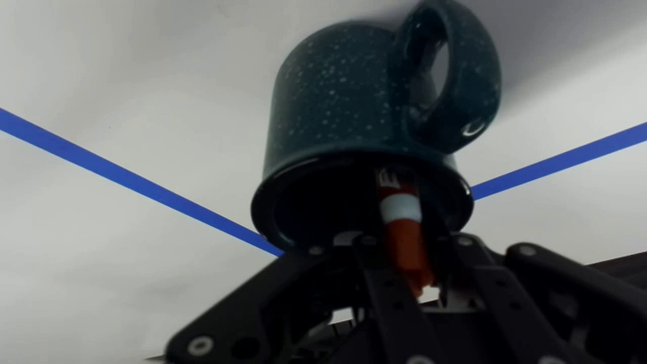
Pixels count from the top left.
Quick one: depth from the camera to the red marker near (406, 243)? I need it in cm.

14.0

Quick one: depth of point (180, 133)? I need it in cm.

26.0

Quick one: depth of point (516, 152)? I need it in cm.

28.4

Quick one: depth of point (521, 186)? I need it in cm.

32.0

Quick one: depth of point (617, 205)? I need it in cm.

34.9

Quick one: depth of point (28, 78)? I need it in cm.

21.8

